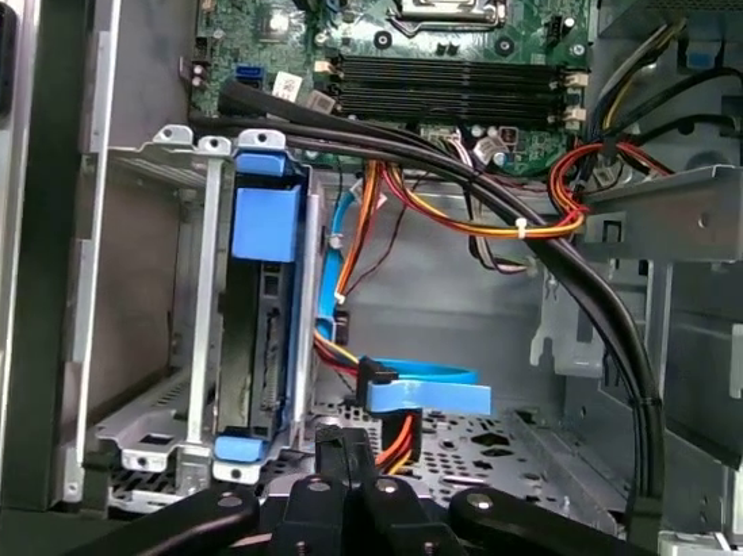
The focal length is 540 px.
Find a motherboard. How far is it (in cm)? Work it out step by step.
Position in the image: (435, 20)
Endpoints: (199, 12), (588, 44)
Size in the image = √((588 − 199)² + (44 − 12)²) = 390 px
True size ≈ 24.4 cm
Depth = focal length × true size ÷ size in the image = 540 × 24.4 ÷ 390 = 33.8 cm
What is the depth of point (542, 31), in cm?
32.7
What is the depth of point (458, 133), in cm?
31.5
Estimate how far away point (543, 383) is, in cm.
33.8
